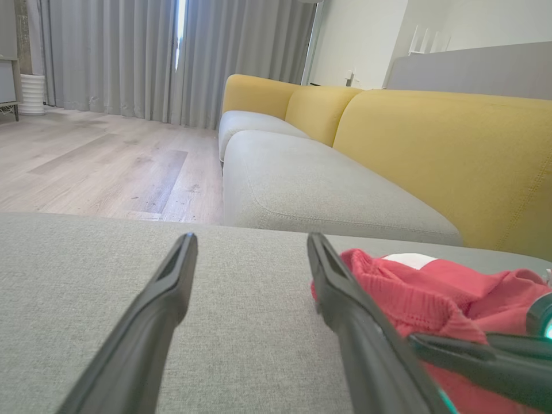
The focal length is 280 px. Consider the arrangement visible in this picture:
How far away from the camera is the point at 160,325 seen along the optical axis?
6.6cm

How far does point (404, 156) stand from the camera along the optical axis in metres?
1.07

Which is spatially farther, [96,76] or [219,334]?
[96,76]

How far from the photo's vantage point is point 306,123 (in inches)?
82.67

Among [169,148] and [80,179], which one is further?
[169,148]

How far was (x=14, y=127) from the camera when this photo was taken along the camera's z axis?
1.95m

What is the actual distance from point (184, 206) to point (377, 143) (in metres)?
0.91

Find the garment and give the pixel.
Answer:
[434,288]

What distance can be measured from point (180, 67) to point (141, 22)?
1.898ft

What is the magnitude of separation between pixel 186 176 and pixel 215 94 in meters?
2.03

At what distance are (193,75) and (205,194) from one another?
2.33 m

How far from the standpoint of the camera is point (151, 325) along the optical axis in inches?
2.51

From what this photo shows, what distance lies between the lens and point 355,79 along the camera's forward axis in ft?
7.14

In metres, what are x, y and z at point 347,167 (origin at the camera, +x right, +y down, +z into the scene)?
(0.253, -0.142, 1.042)

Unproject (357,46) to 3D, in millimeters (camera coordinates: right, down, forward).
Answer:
(607, -1202, 2193)

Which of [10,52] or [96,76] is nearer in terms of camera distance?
[10,52]

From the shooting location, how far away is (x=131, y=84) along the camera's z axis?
122.99 inches

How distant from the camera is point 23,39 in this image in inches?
88.08
